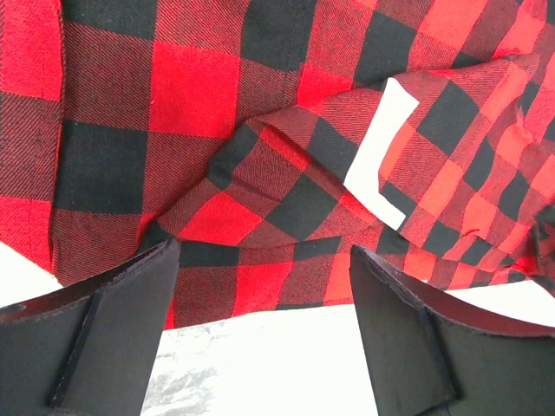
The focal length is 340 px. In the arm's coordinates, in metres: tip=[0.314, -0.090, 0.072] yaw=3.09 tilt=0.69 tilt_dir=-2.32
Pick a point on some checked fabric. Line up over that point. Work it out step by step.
Checked fabric: at (274, 134)
Going straight down, the gripper lands at: (228, 217)
Offset right in the image ≈ 0.024 m
Offset up in the image ≈ 0.044 m
Image right, in the arm's axes = (cos(yaw), sin(yaw)) = (cos(3.09), sin(3.09)) = (-0.999, 0.052)
Image up, in the arm's axes = (-sin(yaw), cos(yaw)) = (-0.052, -0.999)
Move = offset right * image right + offset up * image up = 0.024 * (-0.999, 0.052) + 0.044 * (-0.052, -0.999) = (-0.026, -0.043) m
Goal = tip + move = (0.314, -0.090) + (-0.026, -0.043) = (0.288, -0.133) m
Distance to move = sqrt((-0.026)^2 + (-0.043)^2) = 0.050 m
Lined up already (within 0.02 m)? 0.050 >= 0.02, so no
